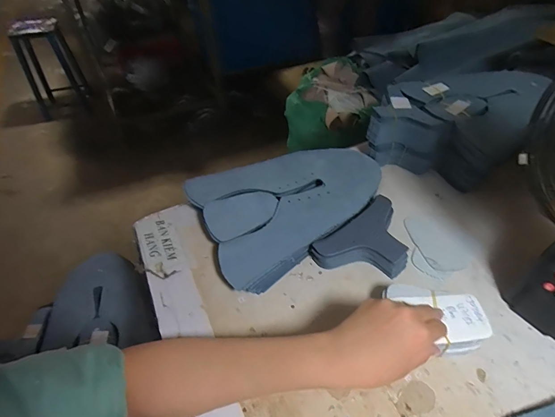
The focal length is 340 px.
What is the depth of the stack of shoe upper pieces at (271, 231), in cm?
51.5
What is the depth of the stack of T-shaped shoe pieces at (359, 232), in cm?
46.6
